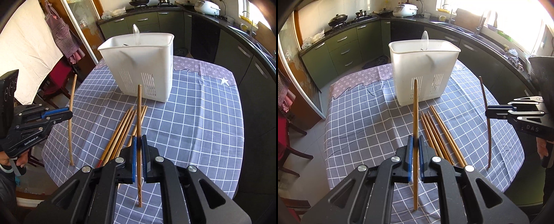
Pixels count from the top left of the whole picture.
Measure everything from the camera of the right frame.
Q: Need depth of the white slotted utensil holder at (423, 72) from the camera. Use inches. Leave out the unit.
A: 8.1
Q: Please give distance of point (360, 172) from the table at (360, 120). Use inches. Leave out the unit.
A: 8.8
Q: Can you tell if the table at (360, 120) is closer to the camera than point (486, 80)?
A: Yes
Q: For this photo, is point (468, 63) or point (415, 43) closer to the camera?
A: point (415, 43)
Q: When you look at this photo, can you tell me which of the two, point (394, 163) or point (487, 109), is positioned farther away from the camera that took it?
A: point (487, 109)
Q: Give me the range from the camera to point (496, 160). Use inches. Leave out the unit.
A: 8.3
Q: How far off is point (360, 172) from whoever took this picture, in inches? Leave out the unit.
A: 2.4
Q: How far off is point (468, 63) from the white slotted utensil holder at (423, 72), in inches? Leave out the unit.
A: 29.9
